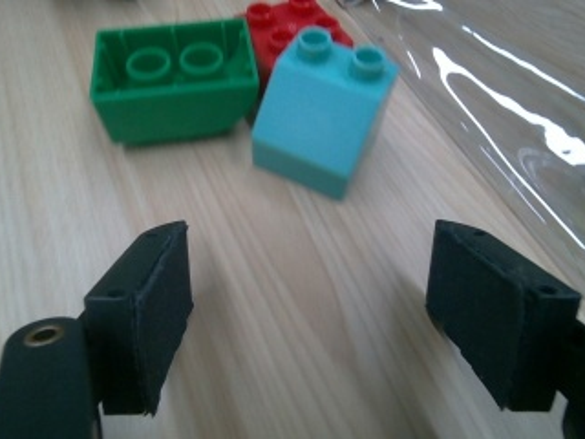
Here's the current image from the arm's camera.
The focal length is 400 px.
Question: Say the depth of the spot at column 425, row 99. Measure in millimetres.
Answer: 147

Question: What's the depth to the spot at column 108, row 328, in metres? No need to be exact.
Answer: 0.06

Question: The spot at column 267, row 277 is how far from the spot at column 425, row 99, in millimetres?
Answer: 89

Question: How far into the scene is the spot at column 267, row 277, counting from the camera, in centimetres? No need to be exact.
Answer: 11

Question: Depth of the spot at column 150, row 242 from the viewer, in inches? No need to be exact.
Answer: 3

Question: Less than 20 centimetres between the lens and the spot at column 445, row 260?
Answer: Yes.

